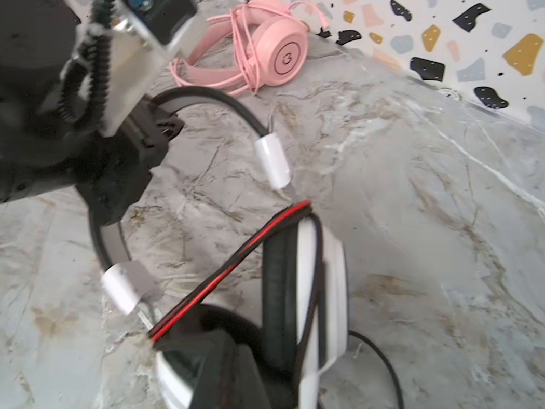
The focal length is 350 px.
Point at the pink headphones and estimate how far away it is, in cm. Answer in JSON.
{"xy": [272, 49], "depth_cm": 52.1}
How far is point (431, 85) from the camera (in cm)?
59.6
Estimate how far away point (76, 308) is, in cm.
38.9
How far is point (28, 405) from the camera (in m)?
0.336
